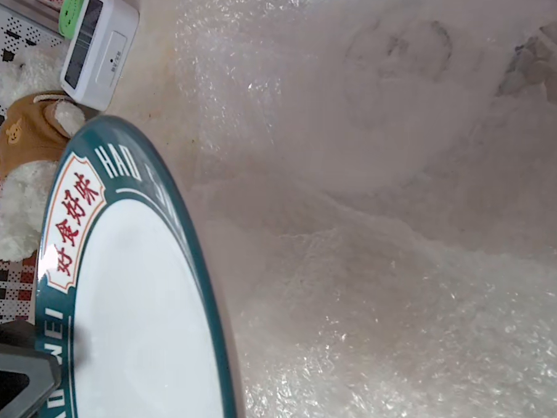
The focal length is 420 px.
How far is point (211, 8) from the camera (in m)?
0.44
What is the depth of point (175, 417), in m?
0.15
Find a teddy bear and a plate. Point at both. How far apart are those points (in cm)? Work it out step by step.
Teddy bear: pixel (44, 119), depth ≈ 59.1 cm
Plate: pixel (142, 415), depth ≈ 17.1 cm
Difference in the image plane ≈ 33.4 cm
Depth difference = 59.1 − 17.1 = 42.0 cm
Total distance = √(difference in the image plane² + depth difference²) = √(33.4² + 42.0²) = 53.7 cm
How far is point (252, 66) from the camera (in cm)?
38.3
